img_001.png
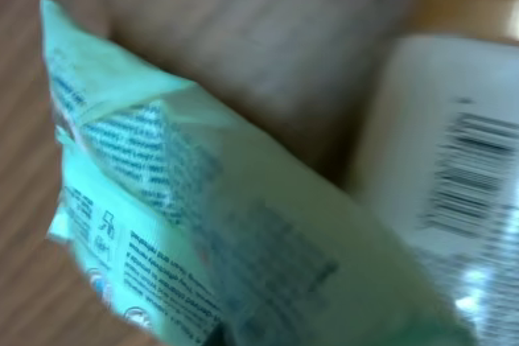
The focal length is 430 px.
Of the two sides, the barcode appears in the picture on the right.
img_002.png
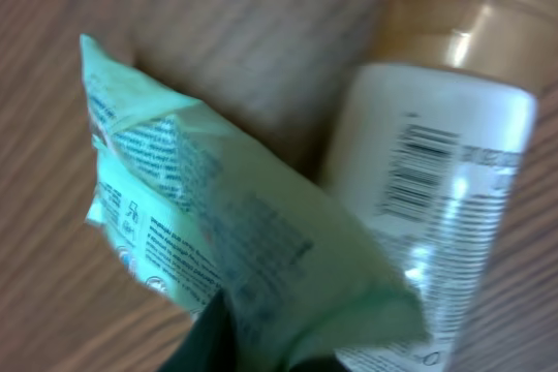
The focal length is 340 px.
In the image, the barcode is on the right.
